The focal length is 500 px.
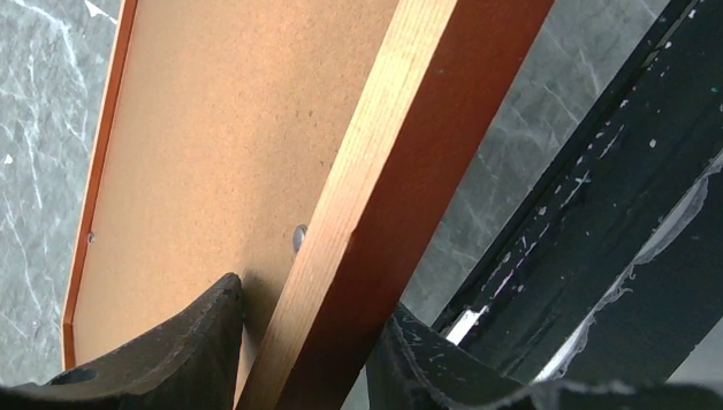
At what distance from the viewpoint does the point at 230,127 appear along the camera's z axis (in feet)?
0.577

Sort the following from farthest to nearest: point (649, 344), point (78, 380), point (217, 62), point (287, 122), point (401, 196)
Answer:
point (649, 344)
point (217, 62)
point (287, 122)
point (401, 196)
point (78, 380)

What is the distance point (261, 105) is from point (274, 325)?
0.079m

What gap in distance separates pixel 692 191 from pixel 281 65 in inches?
10.54

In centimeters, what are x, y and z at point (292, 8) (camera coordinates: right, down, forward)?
(-2.1, -5.9, 15.2)

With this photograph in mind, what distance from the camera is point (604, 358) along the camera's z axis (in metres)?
0.312

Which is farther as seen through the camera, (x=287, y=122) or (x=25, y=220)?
(x=25, y=220)

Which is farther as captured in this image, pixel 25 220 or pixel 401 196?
pixel 25 220

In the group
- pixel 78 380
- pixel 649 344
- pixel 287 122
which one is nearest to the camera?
pixel 78 380

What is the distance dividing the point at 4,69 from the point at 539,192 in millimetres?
529

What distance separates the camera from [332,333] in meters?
0.102

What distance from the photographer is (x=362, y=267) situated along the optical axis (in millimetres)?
96

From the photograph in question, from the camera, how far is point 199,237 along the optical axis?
0.188 metres

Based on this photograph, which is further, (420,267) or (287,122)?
(420,267)

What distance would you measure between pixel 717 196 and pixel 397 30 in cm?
29.4

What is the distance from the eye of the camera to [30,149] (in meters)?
0.476

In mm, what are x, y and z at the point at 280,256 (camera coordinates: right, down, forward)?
(-22, 14, 135)

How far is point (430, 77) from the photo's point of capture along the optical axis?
0.081 meters

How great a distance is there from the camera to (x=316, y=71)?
0.443 feet

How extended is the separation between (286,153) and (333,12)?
0.131 ft

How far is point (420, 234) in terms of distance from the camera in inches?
3.90

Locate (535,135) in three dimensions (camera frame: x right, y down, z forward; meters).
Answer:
(0.113, -0.045, 0.336)

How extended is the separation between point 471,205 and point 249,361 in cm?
23.9
